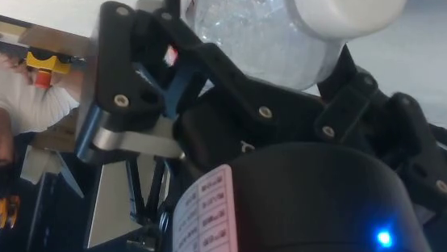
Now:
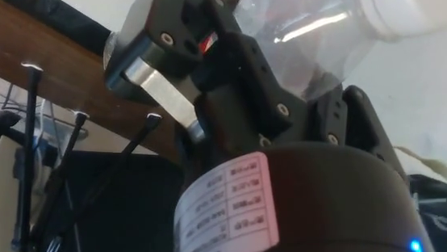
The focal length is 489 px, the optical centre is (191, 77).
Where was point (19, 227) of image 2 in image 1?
[134, 202]
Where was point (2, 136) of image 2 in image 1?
hidden
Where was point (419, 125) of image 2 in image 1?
out of view
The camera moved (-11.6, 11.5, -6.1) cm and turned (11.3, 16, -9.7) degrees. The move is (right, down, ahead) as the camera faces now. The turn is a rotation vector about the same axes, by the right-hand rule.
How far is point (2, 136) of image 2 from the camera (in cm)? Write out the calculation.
In image 1: hidden, so can't triangulate
Depth ≈ 123.3 cm
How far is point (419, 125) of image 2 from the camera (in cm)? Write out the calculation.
In image 1: out of view, so can't triangulate
Depth ≈ 59.5 cm
